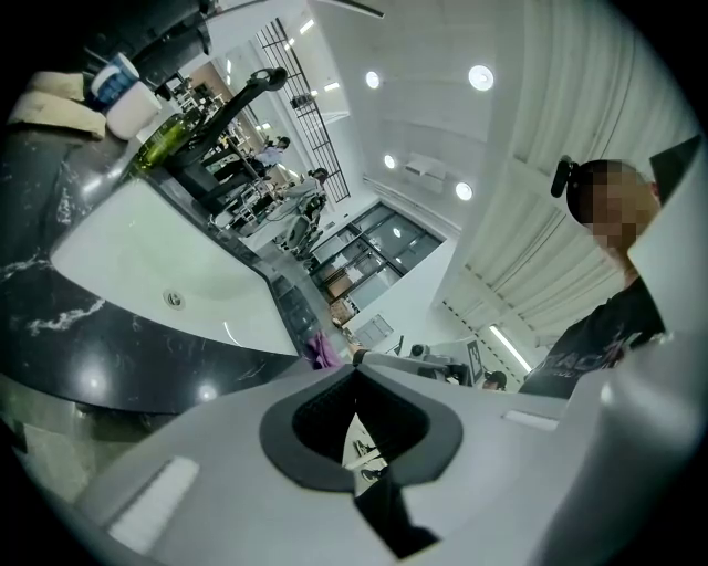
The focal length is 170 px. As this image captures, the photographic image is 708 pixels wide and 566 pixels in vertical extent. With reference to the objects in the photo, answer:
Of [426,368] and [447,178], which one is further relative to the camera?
[447,178]

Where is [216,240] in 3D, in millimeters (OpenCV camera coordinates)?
(-347, -108, 352)

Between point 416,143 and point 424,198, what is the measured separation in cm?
180.4

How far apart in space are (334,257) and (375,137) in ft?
14.232

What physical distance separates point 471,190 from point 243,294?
5041 millimetres

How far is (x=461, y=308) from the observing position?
330.9 centimetres

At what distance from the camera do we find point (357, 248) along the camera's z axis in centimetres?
578.0

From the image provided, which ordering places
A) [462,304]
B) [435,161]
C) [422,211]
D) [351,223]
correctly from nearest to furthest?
[462,304]
[435,161]
[422,211]
[351,223]

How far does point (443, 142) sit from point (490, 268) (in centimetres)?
348.7

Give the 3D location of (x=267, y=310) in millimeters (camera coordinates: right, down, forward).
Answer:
(-212, 69, 389)

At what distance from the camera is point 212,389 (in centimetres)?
12.0

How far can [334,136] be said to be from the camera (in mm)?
4445

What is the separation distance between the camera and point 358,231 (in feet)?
19.734

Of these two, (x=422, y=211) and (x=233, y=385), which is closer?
(x=233, y=385)

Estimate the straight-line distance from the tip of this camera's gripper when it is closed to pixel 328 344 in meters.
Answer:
0.399

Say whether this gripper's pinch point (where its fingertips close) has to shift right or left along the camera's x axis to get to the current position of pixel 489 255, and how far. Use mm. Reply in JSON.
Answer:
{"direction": "right", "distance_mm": 1871}

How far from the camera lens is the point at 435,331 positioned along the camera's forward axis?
3.747 m

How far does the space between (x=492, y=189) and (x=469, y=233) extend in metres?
0.675

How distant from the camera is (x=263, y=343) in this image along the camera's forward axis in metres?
0.282

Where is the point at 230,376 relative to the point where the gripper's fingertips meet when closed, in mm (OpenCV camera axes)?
(-148, 55, 43)

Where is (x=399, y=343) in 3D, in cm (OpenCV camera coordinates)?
(62.5, 80.1, 208.8)

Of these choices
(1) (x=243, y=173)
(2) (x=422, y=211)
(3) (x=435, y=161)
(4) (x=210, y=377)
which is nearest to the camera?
(4) (x=210, y=377)

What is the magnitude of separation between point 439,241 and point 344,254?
325.9cm

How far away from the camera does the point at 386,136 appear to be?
4182 millimetres

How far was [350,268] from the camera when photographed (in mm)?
5557

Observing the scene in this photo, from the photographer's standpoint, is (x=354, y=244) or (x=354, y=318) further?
(x=354, y=244)

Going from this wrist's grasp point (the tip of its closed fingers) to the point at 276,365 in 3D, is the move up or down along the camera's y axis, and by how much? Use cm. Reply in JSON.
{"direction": "down", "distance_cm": 8.5}
